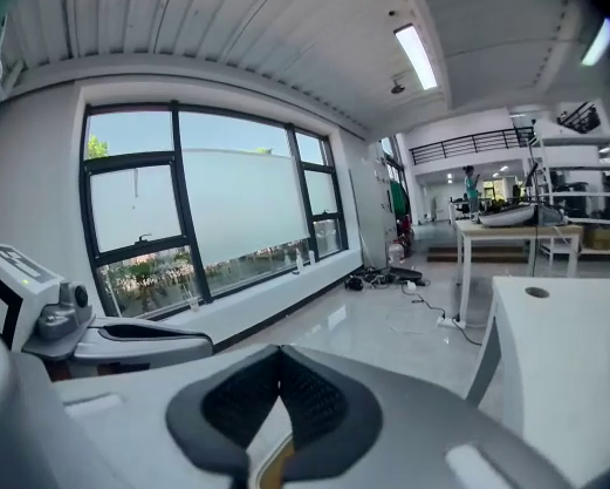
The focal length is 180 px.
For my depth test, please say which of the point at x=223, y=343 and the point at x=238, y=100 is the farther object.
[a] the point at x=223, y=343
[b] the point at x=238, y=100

[b] the point at x=238, y=100

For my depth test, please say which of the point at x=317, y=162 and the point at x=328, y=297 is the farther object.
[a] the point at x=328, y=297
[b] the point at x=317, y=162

[b] the point at x=317, y=162

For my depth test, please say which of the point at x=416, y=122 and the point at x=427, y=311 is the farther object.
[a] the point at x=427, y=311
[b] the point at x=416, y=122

[b] the point at x=416, y=122

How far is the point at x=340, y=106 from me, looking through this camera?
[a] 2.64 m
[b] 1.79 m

[a] 2.64 m

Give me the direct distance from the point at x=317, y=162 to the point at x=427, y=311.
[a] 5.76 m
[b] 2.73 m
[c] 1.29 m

[b] 2.73 m

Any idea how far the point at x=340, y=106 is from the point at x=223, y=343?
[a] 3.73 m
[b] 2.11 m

[a] 3.73 m

